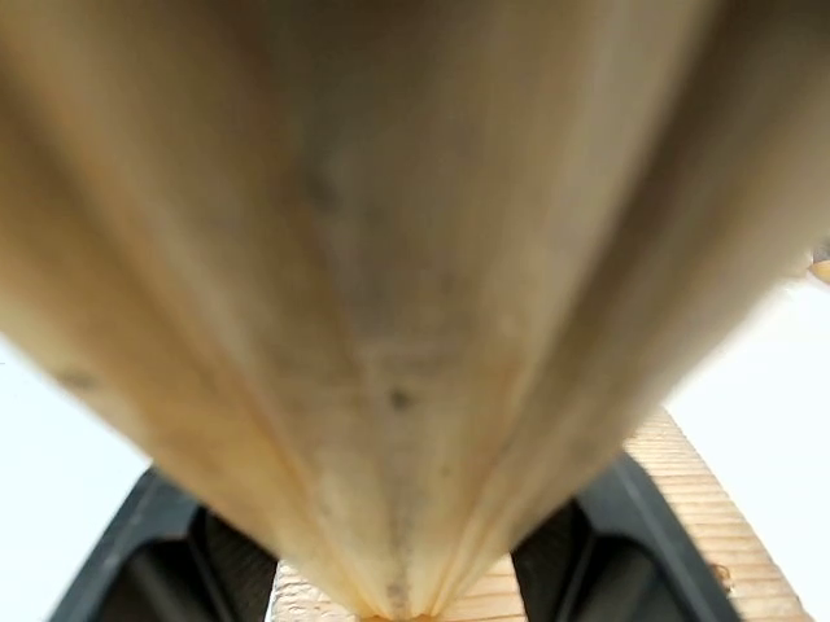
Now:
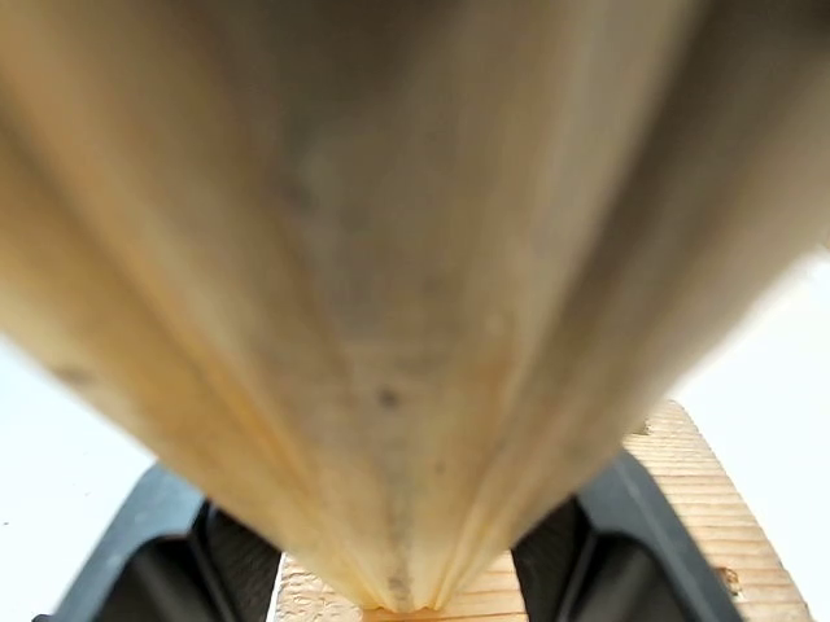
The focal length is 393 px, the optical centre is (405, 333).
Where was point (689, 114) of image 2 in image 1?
moved
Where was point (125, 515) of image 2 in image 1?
on the gripper
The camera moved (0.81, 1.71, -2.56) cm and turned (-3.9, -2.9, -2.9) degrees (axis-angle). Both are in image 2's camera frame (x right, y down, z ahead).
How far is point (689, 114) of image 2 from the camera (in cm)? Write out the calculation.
Match in image 1: it moved, so can't triangulate
Depth by eye ≈ 2.9 cm
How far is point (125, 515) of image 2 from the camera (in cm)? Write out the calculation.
Match in image 1: it moves with the camera, so can't triangulate
Depth by eye ≈ 5.7 cm
